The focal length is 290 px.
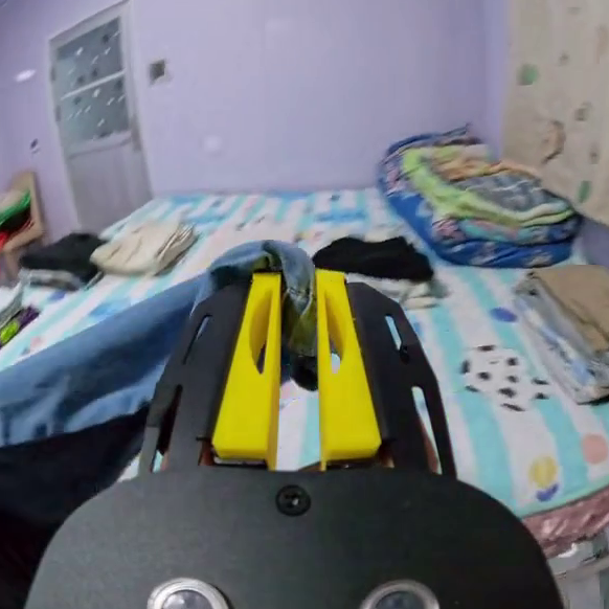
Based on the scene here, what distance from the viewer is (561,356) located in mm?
485

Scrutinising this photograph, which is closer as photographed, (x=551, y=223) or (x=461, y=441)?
(x=461, y=441)

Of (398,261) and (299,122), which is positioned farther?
(299,122)

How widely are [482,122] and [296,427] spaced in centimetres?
179.0

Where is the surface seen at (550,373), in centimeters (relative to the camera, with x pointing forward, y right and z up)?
(49.5, 52.1, -15.8)

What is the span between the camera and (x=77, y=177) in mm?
1798

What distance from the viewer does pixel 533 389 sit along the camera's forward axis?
0.474 m

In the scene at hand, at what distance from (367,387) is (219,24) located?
77.66 inches

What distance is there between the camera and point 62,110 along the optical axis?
1480mm

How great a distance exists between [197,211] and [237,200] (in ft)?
0.790

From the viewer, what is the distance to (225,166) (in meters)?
1.655

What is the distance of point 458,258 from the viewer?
84.5 centimetres

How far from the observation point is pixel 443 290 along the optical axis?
2.452ft

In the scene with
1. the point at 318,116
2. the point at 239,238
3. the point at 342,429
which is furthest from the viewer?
the point at 318,116

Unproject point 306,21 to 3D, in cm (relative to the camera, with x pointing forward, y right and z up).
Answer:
(111.9, 1.1, 149.4)

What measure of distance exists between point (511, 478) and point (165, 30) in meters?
2.356

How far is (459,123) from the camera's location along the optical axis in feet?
4.368

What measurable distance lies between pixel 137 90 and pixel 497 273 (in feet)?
7.154

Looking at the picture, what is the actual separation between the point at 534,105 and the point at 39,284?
2030 millimetres

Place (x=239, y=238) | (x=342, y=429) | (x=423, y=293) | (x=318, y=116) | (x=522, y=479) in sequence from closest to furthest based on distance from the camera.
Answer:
(x=342, y=429)
(x=522, y=479)
(x=423, y=293)
(x=239, y=238)
(x=318, y=116)

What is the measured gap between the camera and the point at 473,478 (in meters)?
0.362

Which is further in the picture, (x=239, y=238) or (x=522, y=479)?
(x=239, y=238)

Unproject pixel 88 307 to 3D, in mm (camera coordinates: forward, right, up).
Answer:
(796, -686, -23)
